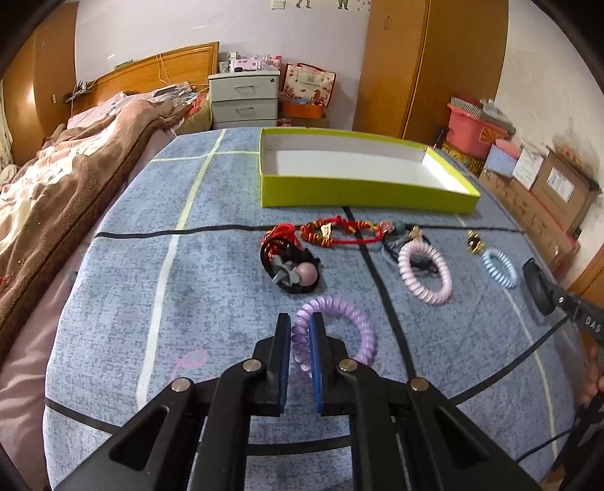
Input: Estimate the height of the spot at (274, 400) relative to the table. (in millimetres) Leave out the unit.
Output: 49
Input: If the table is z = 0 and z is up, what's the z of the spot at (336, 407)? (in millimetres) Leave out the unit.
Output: 49
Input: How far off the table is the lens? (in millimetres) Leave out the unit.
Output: 126
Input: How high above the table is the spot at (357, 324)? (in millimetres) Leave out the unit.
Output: 0
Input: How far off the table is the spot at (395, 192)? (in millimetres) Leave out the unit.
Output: 23
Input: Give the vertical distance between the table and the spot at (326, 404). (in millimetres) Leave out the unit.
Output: 50
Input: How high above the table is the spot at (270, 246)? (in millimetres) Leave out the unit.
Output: 19
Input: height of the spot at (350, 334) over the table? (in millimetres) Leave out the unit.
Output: 0
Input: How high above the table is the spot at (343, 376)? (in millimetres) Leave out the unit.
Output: 47
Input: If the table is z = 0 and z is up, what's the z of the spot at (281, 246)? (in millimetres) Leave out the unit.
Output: 18
